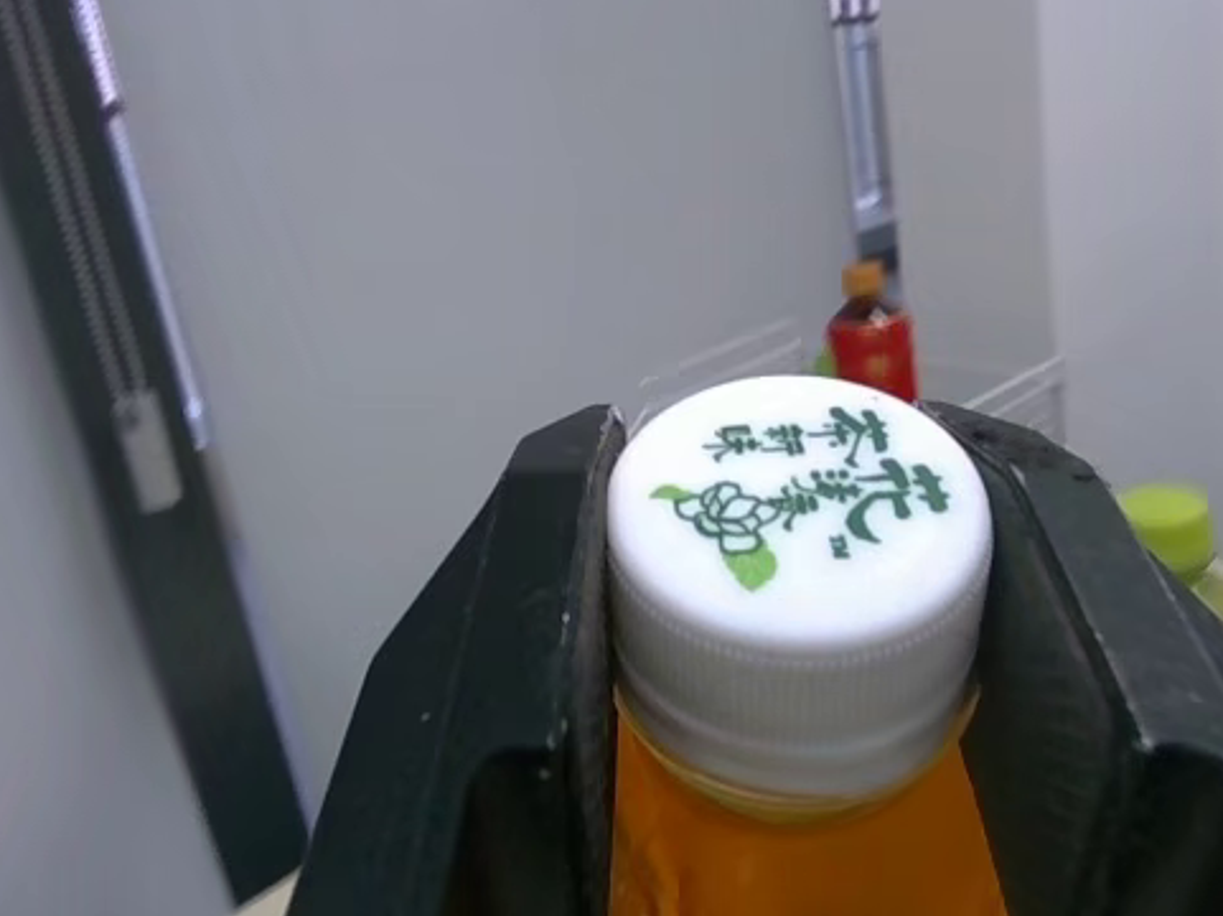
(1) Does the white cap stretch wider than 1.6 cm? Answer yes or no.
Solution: yes
